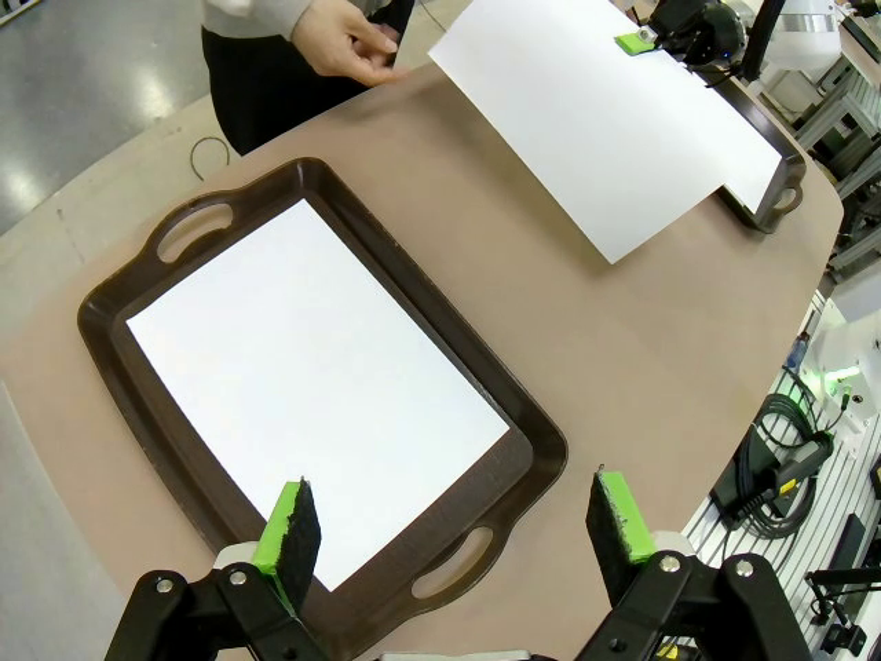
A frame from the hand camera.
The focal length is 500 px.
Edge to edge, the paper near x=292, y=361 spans twenty-one centimetres.
